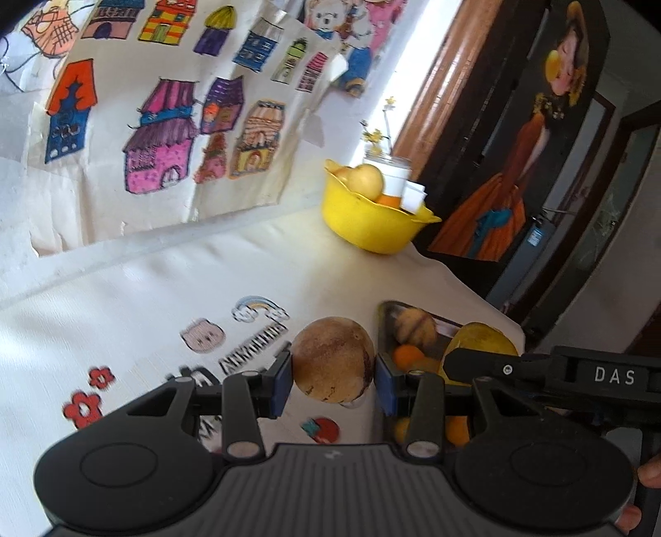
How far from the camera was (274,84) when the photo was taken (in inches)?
11.78

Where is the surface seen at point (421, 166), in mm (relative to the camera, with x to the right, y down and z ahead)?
(175, -238, 557)

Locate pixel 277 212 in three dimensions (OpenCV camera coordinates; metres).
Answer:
(-0.089, -0.120, 0.484)

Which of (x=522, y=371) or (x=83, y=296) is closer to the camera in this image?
(x=522, y=371)

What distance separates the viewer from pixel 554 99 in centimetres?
73.0

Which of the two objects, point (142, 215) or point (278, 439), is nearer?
point (278, 439)

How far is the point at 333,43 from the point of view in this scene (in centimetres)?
32.3

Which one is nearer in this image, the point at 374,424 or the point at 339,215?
the point at 374,424

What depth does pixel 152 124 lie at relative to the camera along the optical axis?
205 mm

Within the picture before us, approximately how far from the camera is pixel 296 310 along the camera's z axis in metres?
0.326

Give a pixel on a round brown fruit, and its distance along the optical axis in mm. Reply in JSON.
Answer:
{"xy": [333, 358], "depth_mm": 136}

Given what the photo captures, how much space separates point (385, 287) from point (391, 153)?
0.987 ft

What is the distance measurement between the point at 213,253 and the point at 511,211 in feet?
3.707

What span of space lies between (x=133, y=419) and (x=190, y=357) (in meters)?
0.172

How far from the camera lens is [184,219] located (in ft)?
0.988

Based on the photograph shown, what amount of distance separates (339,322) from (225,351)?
137 millimetres

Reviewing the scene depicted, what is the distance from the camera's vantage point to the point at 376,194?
16.77 inches

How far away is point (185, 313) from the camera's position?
25.4cm
